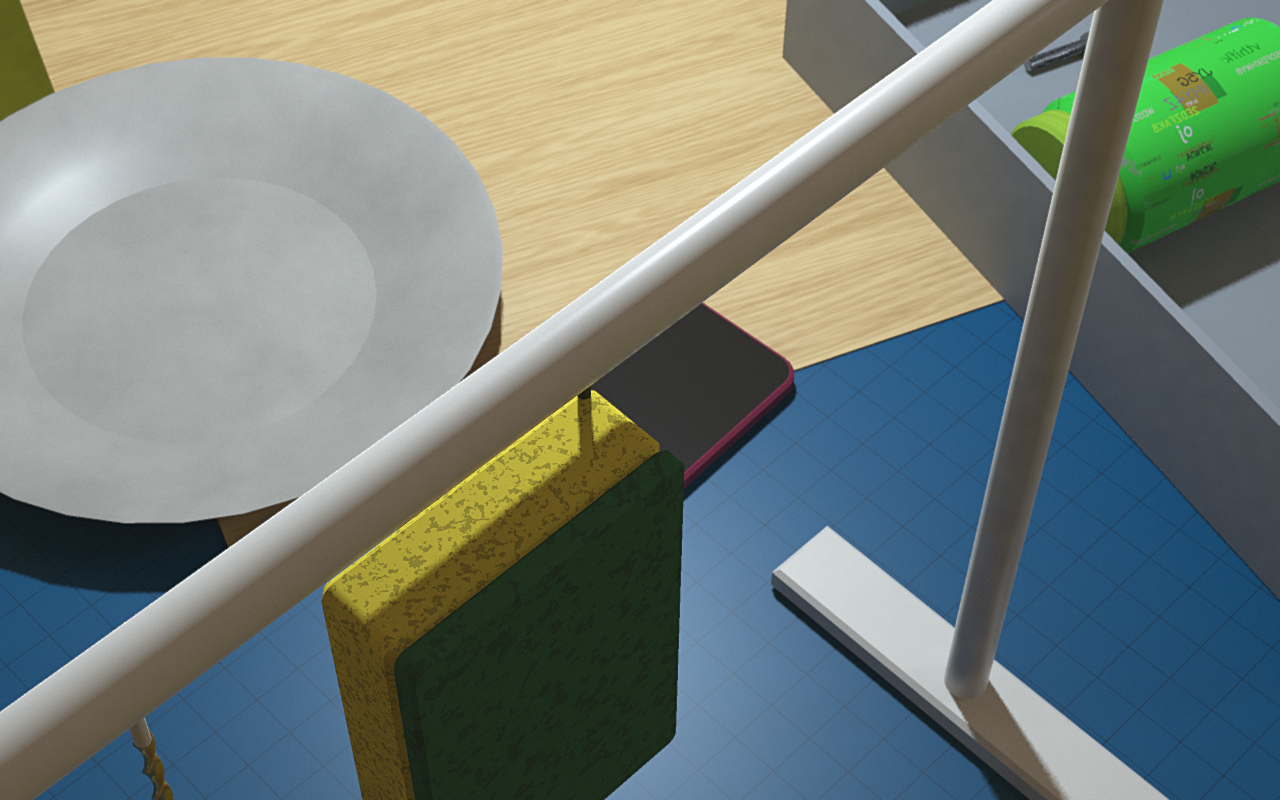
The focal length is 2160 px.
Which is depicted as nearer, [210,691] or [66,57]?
[210,691]

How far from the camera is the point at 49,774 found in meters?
0.362

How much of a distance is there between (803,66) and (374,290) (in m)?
0.224

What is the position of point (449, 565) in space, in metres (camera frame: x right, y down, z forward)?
(-0.036, 0.031, 0.410)

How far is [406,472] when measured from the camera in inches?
15.56

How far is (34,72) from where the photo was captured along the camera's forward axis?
7.235 ft

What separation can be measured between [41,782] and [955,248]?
0.607 meters

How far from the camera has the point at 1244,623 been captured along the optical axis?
0.794 meters

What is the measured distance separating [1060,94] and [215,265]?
1.239 ft

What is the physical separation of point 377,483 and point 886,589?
42.2cm

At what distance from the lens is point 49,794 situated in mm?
746

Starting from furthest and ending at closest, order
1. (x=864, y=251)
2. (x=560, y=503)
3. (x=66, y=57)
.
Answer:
(x=66, y=57), (x=864, y=251), (x=560, y=503)

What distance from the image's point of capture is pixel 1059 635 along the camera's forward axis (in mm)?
790

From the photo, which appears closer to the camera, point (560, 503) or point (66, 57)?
point (560, 503)

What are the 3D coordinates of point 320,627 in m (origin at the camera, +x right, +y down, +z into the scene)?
(-0.117, 0.083, 0.790)

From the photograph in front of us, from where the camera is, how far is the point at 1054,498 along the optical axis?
0.828m

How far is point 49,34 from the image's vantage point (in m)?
0.985
